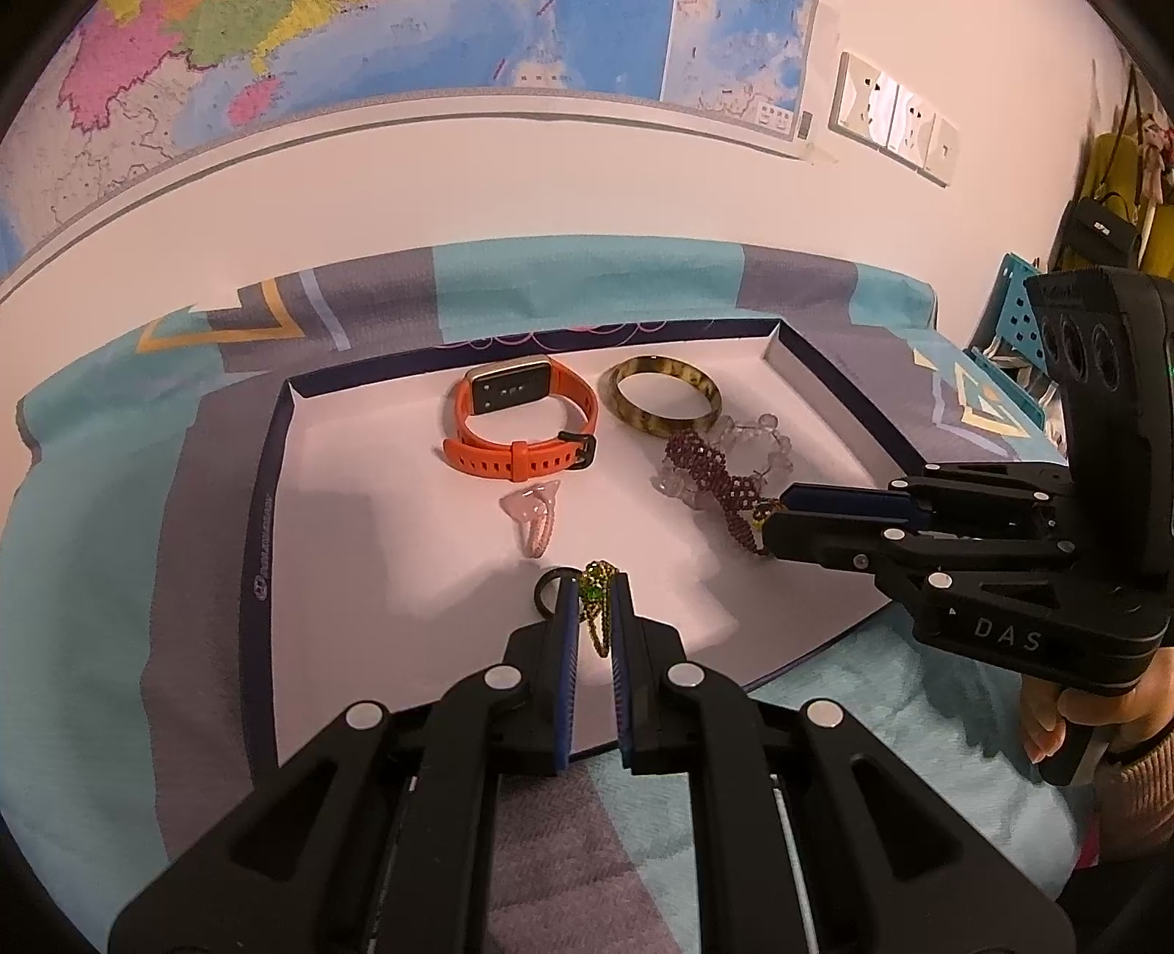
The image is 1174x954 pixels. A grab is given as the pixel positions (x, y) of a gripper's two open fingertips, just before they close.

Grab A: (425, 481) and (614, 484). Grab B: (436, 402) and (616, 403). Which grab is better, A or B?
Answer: B

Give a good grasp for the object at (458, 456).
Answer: [[433, 423], [618, 424]]

